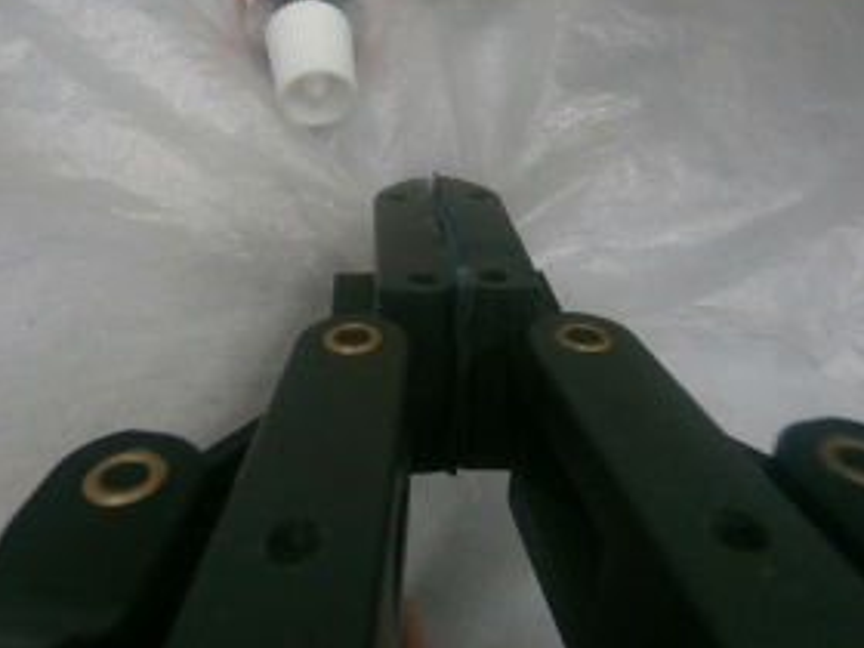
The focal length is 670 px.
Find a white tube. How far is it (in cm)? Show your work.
Pixel: (325, 94)
Edges: (244, 23), (358, 8)
Size in the image = √((358 - 244)² + (23 - 8)²) = 115 px
Actual size ≈ 2.1 cm
Depth = focal length × actual size / size in the image = 670 × 2.1 / 115 = 12.2 cm
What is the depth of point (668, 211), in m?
0.118
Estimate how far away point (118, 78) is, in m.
0.121
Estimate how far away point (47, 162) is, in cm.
11.3
